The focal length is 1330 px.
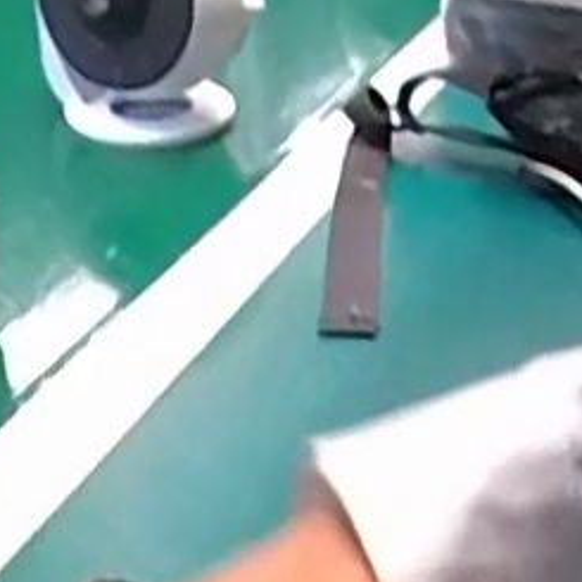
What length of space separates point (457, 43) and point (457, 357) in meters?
0.331

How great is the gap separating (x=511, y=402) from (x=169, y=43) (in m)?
0.473

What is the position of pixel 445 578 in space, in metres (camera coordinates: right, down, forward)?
(0.030, 0.056, 0.254)

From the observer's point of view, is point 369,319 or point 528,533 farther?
point 369,319

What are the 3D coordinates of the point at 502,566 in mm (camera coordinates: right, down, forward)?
(42, 55, 262)

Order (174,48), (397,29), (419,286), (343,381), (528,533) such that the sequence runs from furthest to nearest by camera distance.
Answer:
(397,29)
(174,48)
(419,286)
(343,381)
(528,533)

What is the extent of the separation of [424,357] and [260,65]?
2.943ft

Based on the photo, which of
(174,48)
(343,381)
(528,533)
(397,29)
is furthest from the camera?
(397,29)

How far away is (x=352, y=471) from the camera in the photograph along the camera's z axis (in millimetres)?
272

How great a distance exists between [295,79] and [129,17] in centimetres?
68.6

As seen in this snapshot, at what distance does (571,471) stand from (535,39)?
0.575 meters

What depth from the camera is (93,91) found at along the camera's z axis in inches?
30.36

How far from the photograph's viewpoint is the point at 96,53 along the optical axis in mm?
740

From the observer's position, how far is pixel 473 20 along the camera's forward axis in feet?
2.721

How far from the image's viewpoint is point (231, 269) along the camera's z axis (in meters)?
0.619

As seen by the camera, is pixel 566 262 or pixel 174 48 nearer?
pixel 566 262

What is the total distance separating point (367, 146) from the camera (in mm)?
724

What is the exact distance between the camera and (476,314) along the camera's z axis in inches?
23.65

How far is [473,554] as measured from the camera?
0.853 ft

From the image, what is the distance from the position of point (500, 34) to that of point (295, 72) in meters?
0.578

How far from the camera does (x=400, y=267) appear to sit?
0.619 metres

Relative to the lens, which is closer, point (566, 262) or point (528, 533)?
point (528, 533)

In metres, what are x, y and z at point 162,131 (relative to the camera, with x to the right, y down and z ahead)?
(-0.070, -0.088, 0.757)
